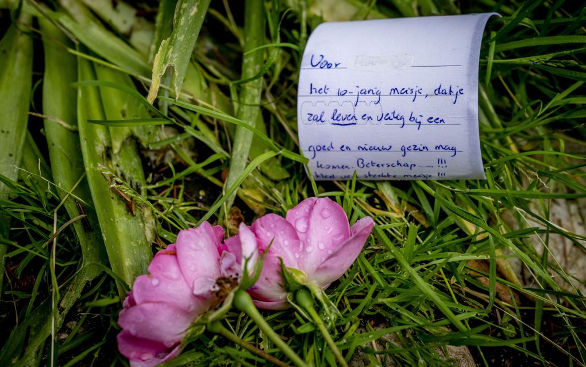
(1) How far back from the lens is the pink rose at pixel (305, 247), in centimeters? Number only.
Solution: 25.1
(2) Judging from the image, how far is the pink rose at pixel (305, 247) from the handwritten note at pixel (392, 100), in centimeters? Number only.
Solution: 9.5
(3) Across, is the handwritten note bigger than 10 cm? True or false?
Solution: False.
(4) Roughly how long would you say the pink rose at pixel (305, 247) is, in centimeters? Number only.
Solution: 6.2
